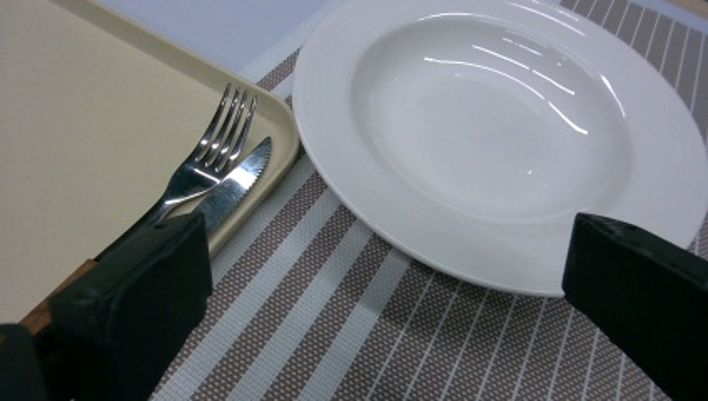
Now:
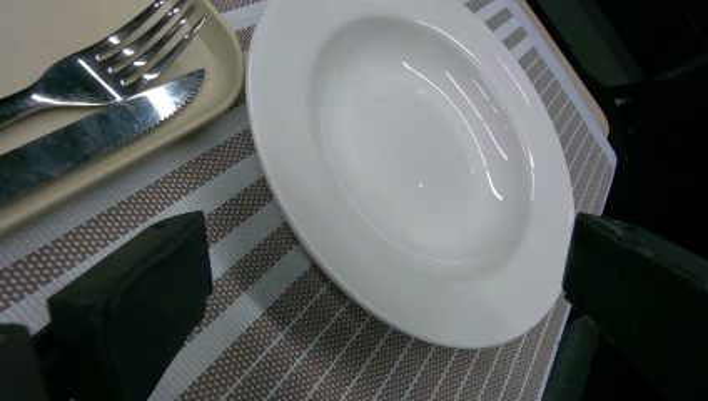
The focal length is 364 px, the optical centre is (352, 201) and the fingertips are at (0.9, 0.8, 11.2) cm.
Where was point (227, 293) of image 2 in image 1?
[343, 306]
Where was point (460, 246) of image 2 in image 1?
[558, 195]
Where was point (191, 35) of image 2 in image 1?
[250, 114]
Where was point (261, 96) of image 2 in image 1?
[312, 133]
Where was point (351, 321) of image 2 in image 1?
[468, 304]
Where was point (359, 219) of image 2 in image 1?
[437, 206]
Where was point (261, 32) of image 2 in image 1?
[297, 87]
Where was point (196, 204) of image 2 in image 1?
[296, 242]
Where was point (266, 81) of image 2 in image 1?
[312, 120]
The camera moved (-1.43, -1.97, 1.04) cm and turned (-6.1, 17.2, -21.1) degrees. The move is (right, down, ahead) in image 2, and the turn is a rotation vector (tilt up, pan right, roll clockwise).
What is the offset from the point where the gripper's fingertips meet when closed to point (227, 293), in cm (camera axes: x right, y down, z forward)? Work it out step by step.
In image 1: (343, 306)
Lens distortion: small
Corrected for the turn = (343, 306) rotated by (6.1, -17.2, 21.1) degrees = (201, 240)
Parallax in y = 240 - 293 = -53 px
Pixels from centre = 240 - 201 = 39 px
Depth = (focal length * move down - pixels from centre * move ahead) / parallax = (364 * (-1.97) - 39 * 1.04) / (-53) = (-717.08 - 40.56) / (-53) = -757.64 / (-53) = 14.3 cm
Right of the camera = (x - centre x) * depth / focal length = (227 - 352) * 14.3 / 364 = -4.9 cm
Down from the camera = (y - centre y) * depth / focal length = (293 - 201) * 14.3 / 364 = 3.6 cm
From the fingertips = (right, down, depth) - fingertips = (-4.9, 3.6, 14.3) - (0.9, 0.8, 11.2) = (-5.8, 2.8, 3.1) cm
Would the fingertips close on that exact spot? no
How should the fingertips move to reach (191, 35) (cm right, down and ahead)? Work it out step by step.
In image 1: (250, 114)
Lens distortion: small
Corrected for the turn = (250, 114) rotated by (6.1, -17.2, 21.1) degrees = (168, -1)
Parallax in y = -1 - 35 = -36 px
Pixels from centre = -1 - 201 = -202 px
Depth = (focal length * move down - pixels from centre * move ahead) / parallax = (364 * (-1.97) - (-202) * 1.04) / (-36) = (-717.08 - (-210.08)) / (-36) = -507 / (-36) = 14.1 cm
Right of the camera = (x - centre x) * depth / focal length = (191 - 352) * 14.1 / 364 = -6.2 cm
Down from the camera = (y - centre y) * depth / focal length = (35 - 201) * 14.1 / 364 = -6.4 cm
From the fingertips = (right, down, depth) - fingertips = (-6.2, -6.4, 14.1) - (0.9, 0.8, 11.2) = (-7.1, -7.2, 2.9) cm
Would the fingertips close on that exact spot? no
